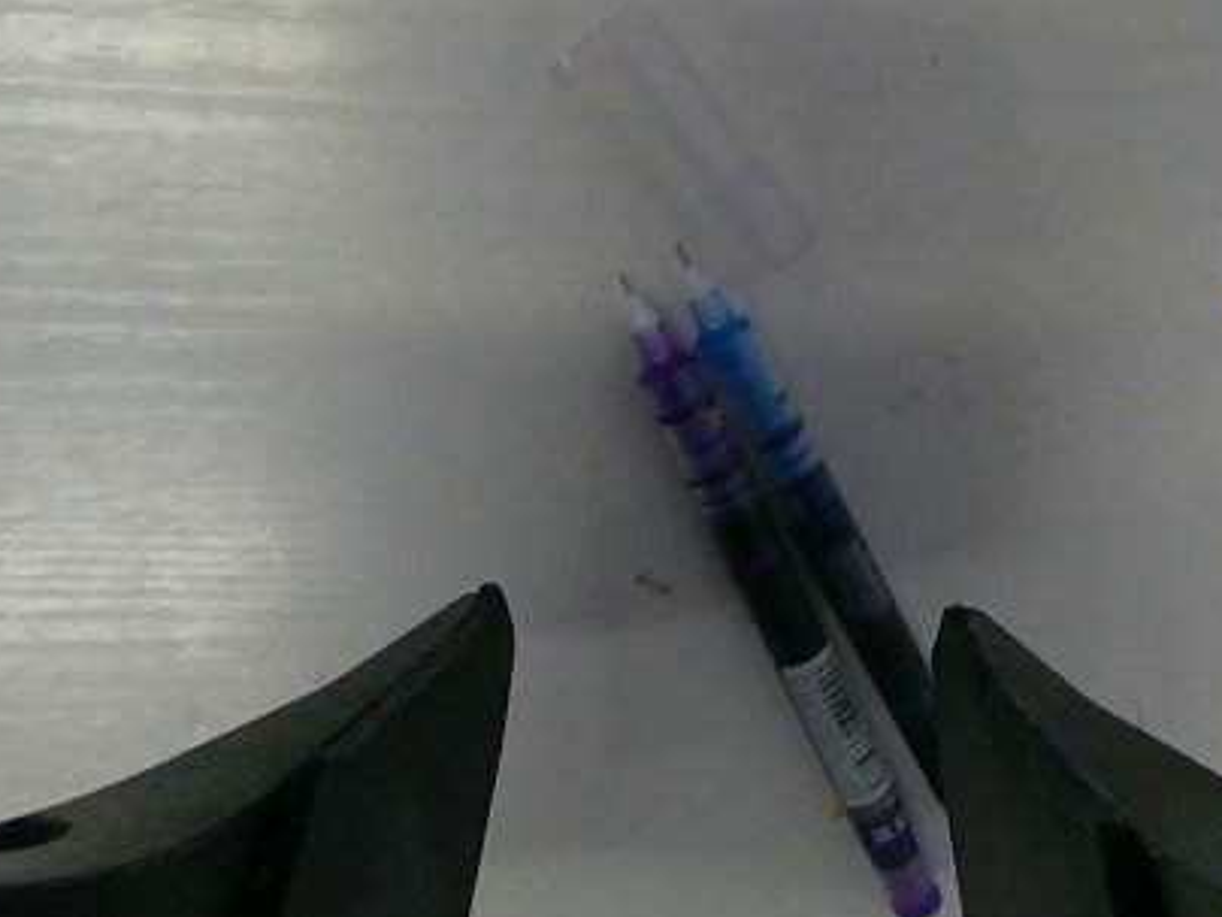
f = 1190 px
Prompt: If this photo were turned upside down, which would then appear lower in it: the purple pen near <763, 570> or the translucent pen cap near <630, 71>?
a. the purple pen
b. the translucent pen cap
Response: b

Prompt: Sweeping upward from the bottom border of the picture, would the blue pen near <757, 400> be reached before the purple pen near <763, 570>?
a. no
b. yes
Response: a

